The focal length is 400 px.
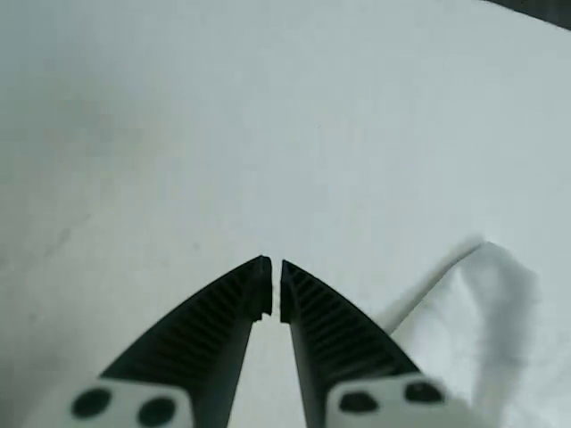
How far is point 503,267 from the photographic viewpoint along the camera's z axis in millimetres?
276

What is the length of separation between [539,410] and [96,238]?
1.045 feet

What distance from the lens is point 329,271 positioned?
27.8 centimetres

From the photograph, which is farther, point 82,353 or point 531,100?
point 531,100

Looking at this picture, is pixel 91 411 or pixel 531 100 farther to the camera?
pixel 531 100

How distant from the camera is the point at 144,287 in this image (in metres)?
0.259

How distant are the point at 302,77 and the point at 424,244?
14.8cm

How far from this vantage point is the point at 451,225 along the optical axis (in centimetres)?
29.4

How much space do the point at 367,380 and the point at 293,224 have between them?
19.7 centimetres

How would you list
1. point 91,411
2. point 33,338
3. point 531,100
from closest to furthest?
point 91,411, point 33,338, point 531,100

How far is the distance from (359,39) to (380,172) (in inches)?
3.89

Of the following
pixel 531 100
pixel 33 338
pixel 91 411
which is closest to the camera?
pixel 91 411

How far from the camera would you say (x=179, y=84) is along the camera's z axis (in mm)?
272

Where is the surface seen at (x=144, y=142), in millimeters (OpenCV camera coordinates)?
(-99, -48, 266)

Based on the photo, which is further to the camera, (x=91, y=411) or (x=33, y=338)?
(x=33, y=338)

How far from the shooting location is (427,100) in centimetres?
29.9

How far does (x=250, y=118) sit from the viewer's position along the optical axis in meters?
0.278

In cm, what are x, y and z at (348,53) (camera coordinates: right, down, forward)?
(3.9, -11.7, 29.2)

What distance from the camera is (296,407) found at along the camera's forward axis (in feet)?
0.881

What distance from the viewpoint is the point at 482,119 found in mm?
304

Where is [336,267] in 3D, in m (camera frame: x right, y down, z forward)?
(0.029, 0.037, 0.279)

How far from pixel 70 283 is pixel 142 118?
0.115 m

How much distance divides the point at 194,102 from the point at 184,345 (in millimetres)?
213
